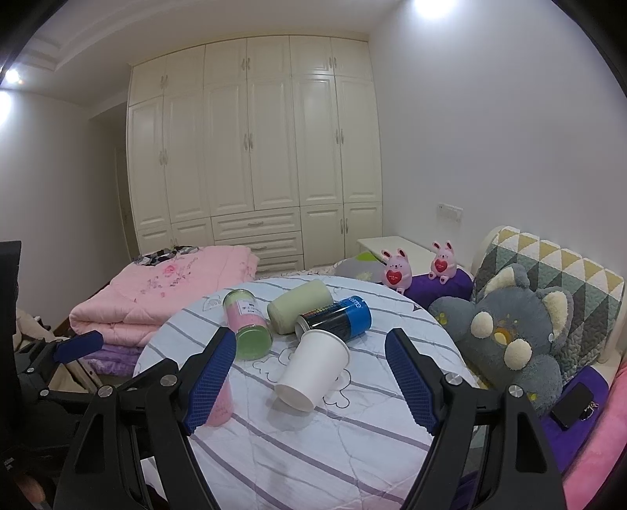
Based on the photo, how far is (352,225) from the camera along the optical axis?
2192 mm

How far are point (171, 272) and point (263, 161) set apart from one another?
1.219 meters

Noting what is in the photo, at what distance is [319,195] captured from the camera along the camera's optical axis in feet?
6.738

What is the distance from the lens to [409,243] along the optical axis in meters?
1.738

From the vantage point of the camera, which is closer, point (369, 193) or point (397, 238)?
point (397, 238)

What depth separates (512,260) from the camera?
673 mm

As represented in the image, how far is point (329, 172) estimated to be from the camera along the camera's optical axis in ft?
6.554

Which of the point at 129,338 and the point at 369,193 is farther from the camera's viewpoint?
the point at 369,193

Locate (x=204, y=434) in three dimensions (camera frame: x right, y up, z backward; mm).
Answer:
(-120, -189, -210)

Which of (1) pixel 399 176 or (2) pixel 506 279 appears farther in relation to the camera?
(1) pixel 399 176

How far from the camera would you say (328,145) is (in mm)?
1911

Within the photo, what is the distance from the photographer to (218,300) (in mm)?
530

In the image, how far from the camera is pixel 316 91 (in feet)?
5.628

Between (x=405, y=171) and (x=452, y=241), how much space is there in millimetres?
715

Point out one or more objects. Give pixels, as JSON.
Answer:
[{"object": "patterned cushion", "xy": [549, 263]}]

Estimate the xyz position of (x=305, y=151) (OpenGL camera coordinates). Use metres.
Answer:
(-0.035, 1.006, -1.900)

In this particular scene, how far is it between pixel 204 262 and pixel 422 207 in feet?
4.875

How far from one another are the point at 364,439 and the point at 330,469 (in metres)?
0.051
